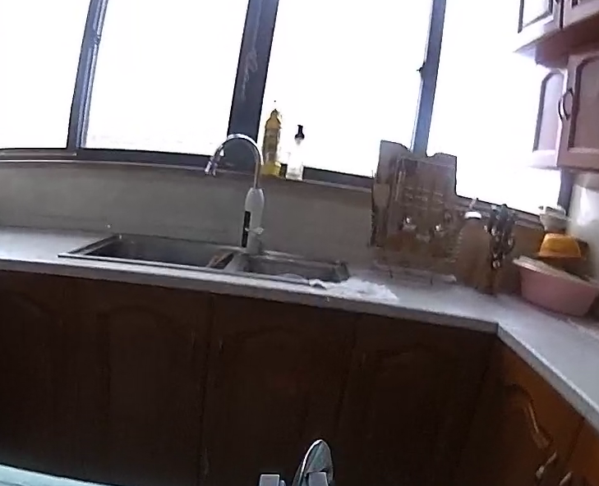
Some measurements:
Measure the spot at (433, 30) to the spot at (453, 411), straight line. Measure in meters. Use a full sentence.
The spot at (433, 30) and the spot at (453, 411) sit about 1.337 meters from each other.
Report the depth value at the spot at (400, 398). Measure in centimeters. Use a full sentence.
The spot at (400, 398) is at a depth of 127.6 centimeters.
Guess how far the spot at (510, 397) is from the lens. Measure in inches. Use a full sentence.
The camera is separated from the spot at (510, 397) by 43.3 inches.
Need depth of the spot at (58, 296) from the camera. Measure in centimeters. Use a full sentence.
The z-distance from the camera to the spot at (58, 296) is 122.8 centimeters.
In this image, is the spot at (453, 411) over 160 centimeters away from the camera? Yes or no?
No
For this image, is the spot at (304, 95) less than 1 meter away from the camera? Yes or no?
No
